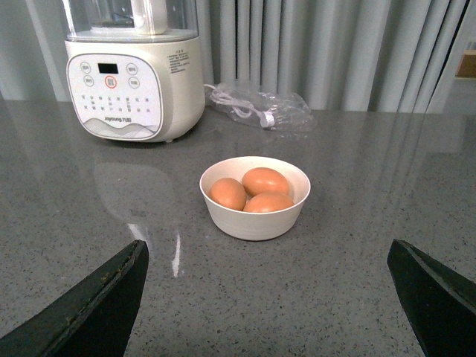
the white bowl at pixel (257, 219) approach depth from fingertips: 15 centimetres
